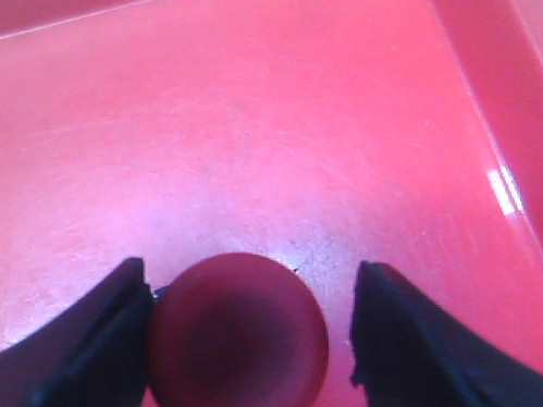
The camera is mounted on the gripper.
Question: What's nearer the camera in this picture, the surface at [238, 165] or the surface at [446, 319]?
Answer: The surface at [446, 319].

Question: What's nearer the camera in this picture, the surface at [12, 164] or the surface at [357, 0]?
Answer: The surface at [12, 164].

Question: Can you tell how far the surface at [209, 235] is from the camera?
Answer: 187mm.

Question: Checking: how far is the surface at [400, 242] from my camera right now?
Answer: 195mm.

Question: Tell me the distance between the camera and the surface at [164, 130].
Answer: 192mm.

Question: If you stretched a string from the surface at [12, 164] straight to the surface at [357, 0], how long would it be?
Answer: 145mm.

